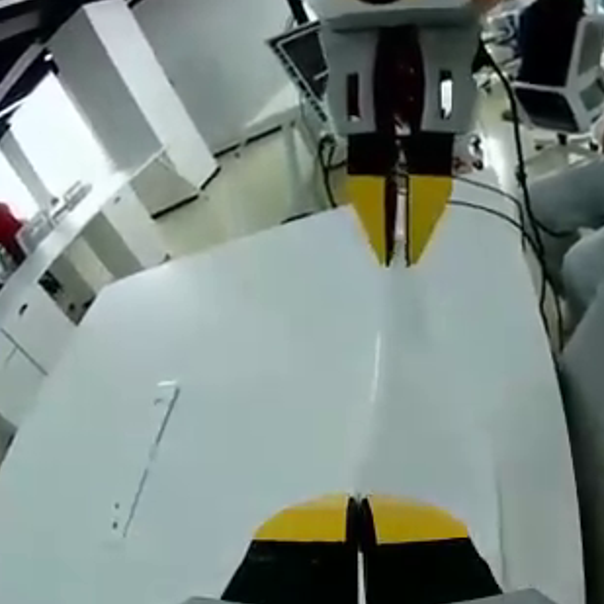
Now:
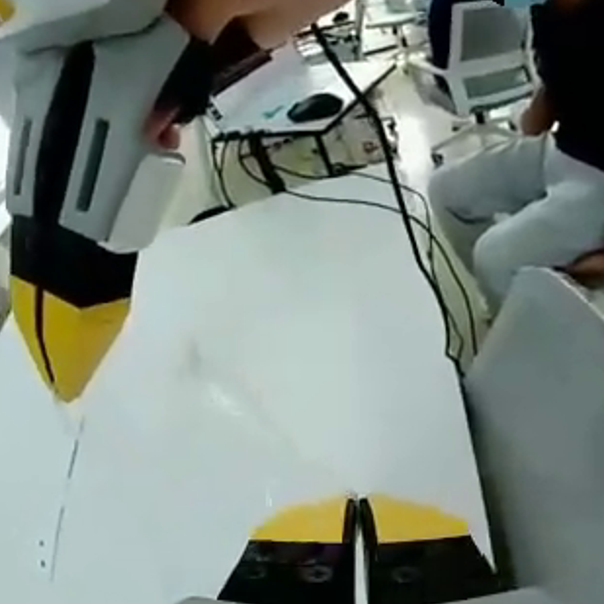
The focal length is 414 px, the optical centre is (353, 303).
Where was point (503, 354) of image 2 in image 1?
[594, 332]
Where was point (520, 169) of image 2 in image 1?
[603, 185]
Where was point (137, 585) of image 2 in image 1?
[218, 549]
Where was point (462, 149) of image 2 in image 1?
[545, 167]
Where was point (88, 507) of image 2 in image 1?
[174, 473]
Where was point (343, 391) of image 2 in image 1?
[445, 371]
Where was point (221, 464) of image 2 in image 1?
[322, 434]
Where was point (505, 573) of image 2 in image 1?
[588, 544]
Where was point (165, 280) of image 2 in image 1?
[266, 270]
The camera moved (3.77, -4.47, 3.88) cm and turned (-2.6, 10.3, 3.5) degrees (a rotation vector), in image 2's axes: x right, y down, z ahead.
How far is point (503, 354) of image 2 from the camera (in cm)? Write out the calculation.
Same point in image 1: (594, 332)
Lens distortion: too large to triangulate
Depth by eye ~ 35.3 cm
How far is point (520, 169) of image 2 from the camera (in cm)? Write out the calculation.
Same point in image 1: (603, 185)
Lens distortion: too large to triangulate
Depth by eye ~ 91.4 cm
